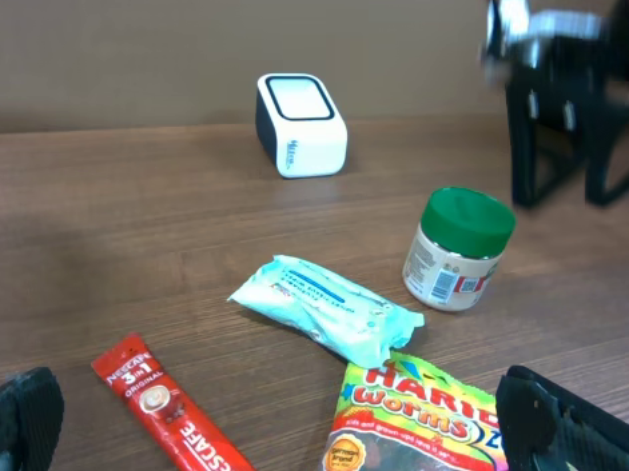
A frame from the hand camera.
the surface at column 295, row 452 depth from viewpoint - 25.1 cm
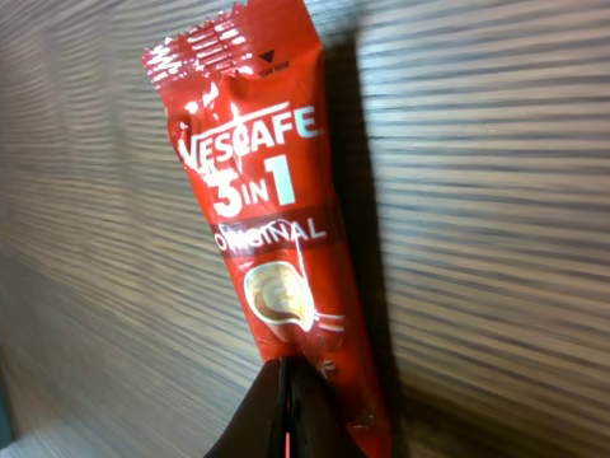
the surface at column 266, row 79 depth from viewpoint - 7.1 cm
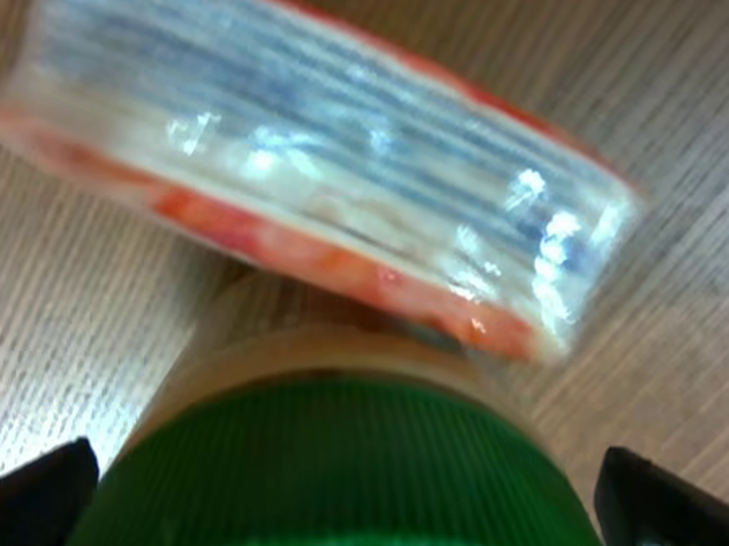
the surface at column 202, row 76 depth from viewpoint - 9.7 cm
